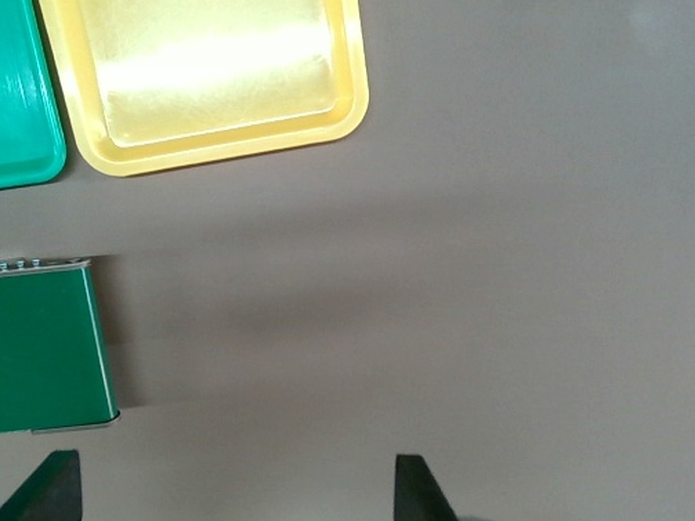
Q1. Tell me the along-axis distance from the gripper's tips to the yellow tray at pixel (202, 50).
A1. 34.7 cm forward.

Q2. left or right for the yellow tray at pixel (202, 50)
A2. Left!

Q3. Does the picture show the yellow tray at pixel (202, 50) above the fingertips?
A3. Yes.

